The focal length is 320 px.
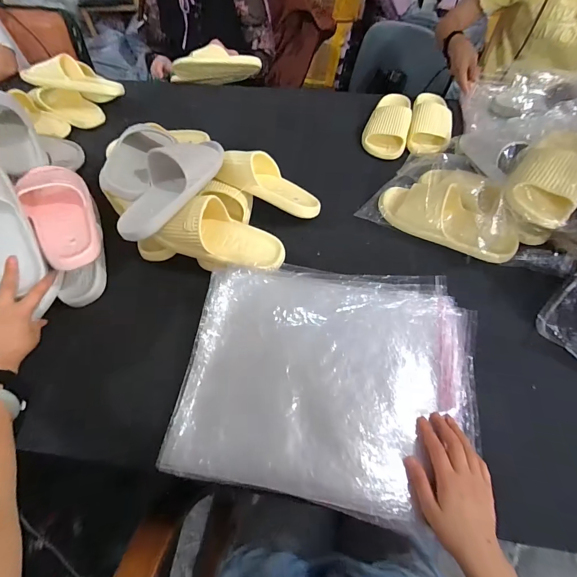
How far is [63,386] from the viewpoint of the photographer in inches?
20.46

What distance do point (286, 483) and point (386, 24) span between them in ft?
5.088

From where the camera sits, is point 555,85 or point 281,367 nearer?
point 281,367

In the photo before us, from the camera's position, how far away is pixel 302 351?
490 millimetres

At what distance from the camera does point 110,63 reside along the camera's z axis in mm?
2209

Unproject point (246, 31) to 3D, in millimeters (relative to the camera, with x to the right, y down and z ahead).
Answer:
(-145, -897, 1129)

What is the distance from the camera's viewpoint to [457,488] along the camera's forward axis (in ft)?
1.279

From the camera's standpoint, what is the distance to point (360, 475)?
41.3 cm

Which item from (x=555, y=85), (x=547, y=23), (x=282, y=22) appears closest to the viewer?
(x=555, y=85)

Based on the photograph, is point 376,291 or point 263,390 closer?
point 263,390

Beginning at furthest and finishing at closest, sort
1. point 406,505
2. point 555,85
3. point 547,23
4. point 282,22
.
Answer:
point 282,22 > point 547,23 > point 555,85 > point 406,505

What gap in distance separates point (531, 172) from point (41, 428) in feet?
2.892

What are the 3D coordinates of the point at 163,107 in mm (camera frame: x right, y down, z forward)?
(-351, -509, 909)

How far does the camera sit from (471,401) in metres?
0.471

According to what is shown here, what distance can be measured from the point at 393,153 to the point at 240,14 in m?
0.810

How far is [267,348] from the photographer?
0.494 meters

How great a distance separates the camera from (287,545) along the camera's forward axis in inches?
22.35

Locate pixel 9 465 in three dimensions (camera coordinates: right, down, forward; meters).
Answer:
(-0.295, 0.187, 0.342)

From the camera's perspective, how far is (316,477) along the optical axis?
0.415 meters

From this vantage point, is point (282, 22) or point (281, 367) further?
point (282, 22)

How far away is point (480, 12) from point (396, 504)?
4.069 ft

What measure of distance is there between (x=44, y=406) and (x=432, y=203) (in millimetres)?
737

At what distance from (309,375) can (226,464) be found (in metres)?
0.161
